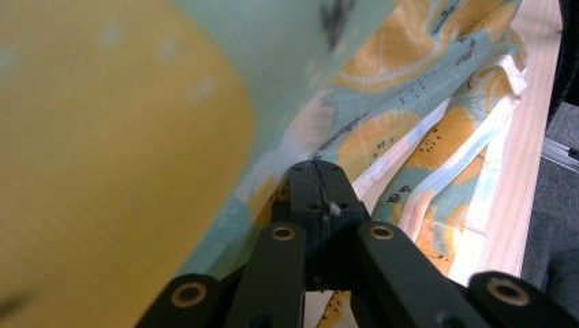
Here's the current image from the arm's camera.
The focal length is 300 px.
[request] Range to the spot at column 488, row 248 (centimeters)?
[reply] About 11.3 centimeters from the camera.
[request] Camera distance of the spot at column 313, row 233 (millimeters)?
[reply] It's 77 millimeters away.
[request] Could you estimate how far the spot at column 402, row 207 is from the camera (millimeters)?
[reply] The camera is 111 millimeters from the spot at column 402, row 207.
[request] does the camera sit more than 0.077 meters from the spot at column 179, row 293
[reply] no
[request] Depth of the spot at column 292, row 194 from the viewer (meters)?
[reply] The spot at column 292, row 194 sits about 0.083 meters away.
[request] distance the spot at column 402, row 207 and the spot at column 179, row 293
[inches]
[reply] That's roughly 3.3 inches.
